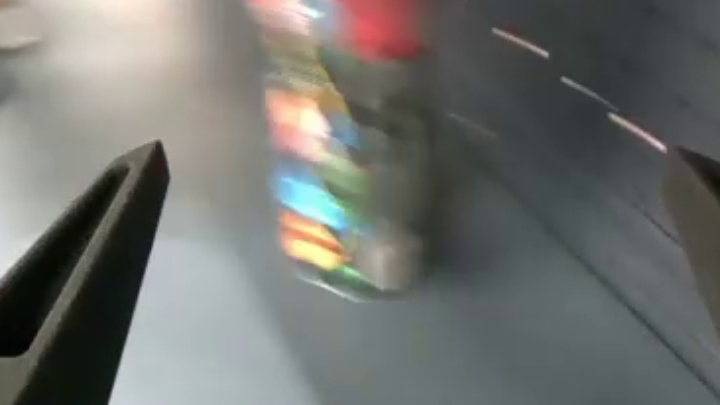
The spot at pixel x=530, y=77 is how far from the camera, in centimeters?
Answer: 33.1 cm
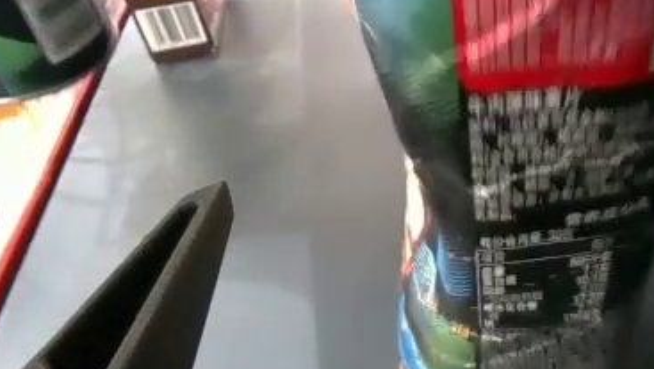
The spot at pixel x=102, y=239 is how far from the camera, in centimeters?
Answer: 32.1 cm
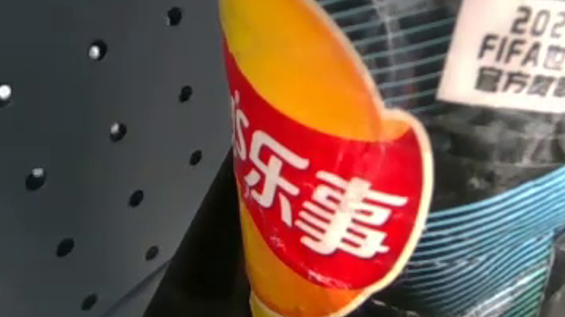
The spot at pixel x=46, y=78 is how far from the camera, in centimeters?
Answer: 12.3 cm
